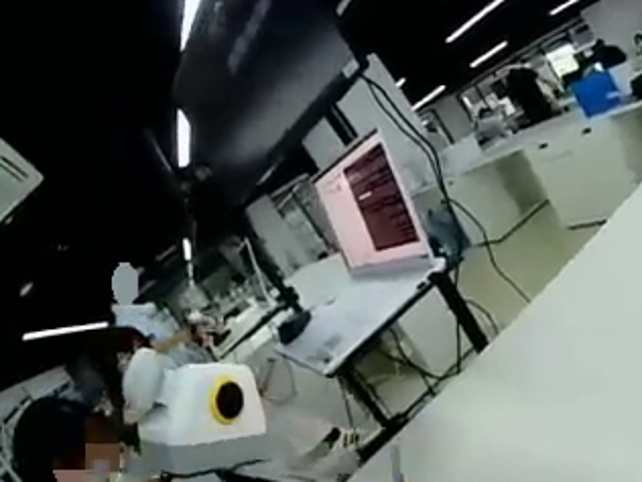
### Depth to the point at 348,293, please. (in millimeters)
About 874 millimeters from the camera.

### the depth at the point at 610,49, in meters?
It's about 4.369 meters away.

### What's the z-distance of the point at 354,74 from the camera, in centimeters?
It's 52.8 centimeters away.

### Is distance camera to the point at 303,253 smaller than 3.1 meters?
No.

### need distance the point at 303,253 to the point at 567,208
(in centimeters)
375.6 centimeters or so.

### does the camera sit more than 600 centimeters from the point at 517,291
No.

